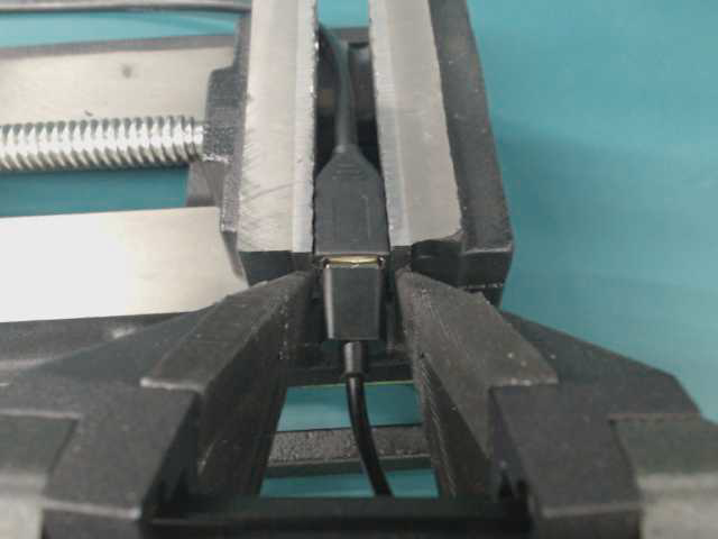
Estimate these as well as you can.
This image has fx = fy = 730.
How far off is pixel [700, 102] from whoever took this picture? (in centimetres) approximately 28.7 centimeters
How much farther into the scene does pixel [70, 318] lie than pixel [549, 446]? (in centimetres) approximately 12.2 centimeters
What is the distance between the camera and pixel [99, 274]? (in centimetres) approximately 20.6 centimeters
